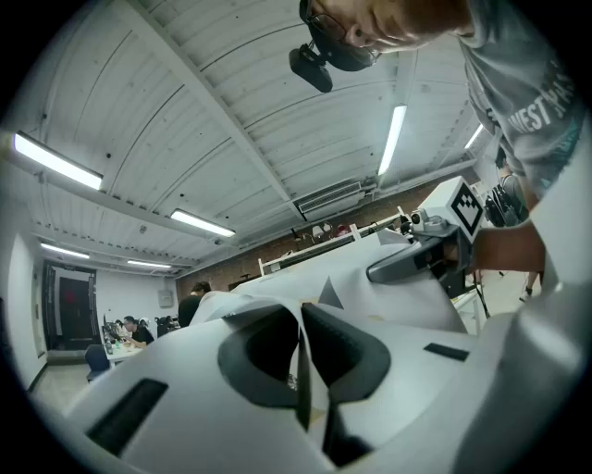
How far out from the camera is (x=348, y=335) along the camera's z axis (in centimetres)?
7.4

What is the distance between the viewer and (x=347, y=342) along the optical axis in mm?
73
